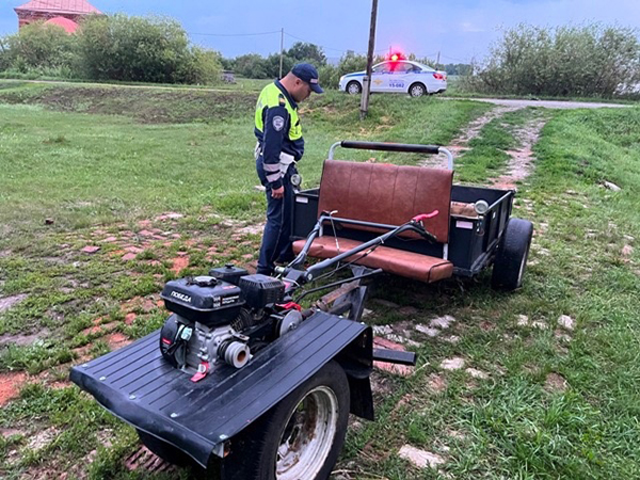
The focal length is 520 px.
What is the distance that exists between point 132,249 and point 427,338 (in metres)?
3.18

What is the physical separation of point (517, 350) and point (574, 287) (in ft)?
5.09

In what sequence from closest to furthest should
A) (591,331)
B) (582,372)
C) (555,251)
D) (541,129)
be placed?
(582,372) → (591,331) → (555,251) → (541,129)

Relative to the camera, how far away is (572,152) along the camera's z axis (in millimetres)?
10852

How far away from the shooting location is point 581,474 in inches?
90.7

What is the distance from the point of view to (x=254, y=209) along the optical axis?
272 inches

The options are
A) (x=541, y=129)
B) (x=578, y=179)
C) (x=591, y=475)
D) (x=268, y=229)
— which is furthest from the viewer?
(x=541, y=129)

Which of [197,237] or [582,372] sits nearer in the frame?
[582,372]

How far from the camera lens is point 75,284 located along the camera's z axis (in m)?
4.32

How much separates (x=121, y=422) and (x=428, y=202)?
7.92ft

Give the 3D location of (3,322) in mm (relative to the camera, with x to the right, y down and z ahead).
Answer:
(-2185, 571, 3590)

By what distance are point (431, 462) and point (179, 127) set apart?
15636 mm

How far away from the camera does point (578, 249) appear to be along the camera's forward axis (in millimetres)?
5582

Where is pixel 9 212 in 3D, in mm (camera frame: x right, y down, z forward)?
(-3758, -329, 6281)

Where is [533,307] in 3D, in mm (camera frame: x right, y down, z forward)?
(1669, 528, 4055)

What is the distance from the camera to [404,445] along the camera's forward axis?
2.49 meters

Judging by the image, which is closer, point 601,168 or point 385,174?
point 385,174

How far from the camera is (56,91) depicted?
2338cm

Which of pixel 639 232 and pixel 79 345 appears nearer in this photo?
pixel 79 345

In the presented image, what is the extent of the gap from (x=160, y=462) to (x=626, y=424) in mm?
2323

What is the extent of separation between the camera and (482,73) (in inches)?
1015

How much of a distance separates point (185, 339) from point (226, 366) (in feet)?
0.61

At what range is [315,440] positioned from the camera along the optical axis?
7.22 feet
